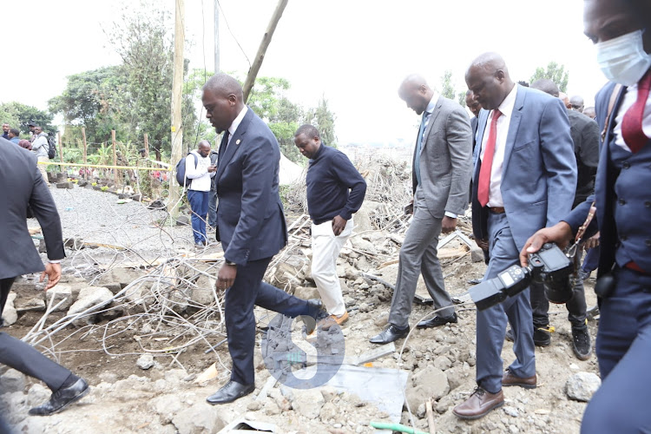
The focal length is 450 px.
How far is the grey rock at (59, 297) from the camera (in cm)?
468.0
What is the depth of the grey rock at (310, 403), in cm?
287.1
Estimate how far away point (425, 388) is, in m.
2.943
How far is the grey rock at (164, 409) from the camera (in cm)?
281.2
